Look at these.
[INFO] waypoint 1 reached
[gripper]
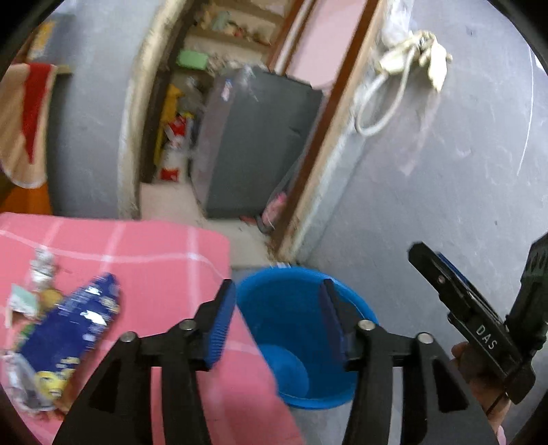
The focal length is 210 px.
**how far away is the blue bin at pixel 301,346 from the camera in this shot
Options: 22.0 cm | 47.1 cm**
47.1 cm

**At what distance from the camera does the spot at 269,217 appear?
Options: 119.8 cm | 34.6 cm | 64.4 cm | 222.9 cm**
119.8 cm

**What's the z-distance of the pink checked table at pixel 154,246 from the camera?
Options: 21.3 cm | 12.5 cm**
21.3 cm

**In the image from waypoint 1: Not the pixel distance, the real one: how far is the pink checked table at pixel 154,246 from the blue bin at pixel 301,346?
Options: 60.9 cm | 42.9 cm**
42.9 cm

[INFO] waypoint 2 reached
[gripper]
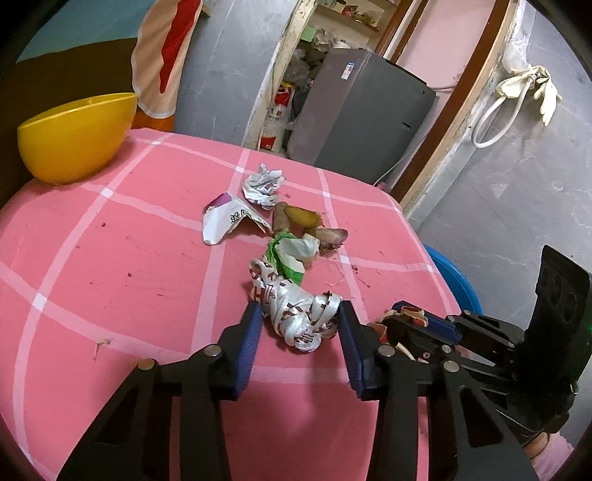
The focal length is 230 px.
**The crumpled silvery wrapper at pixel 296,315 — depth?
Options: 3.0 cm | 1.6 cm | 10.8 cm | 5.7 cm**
10.8 cm

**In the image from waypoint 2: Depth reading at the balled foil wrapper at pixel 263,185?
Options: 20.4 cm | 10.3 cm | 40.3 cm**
20.4 cm

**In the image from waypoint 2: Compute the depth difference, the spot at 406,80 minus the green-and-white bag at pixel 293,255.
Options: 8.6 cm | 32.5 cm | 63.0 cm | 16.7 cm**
63.0 cm

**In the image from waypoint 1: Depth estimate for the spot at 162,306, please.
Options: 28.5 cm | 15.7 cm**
15.7 cm

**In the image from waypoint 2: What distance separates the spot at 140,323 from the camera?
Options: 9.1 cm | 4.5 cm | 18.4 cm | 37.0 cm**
9.1 cm

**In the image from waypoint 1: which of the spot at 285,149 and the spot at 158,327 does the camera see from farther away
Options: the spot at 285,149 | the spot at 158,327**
the spot at 285,149

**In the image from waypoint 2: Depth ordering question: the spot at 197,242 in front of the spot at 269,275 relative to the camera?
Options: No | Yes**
No

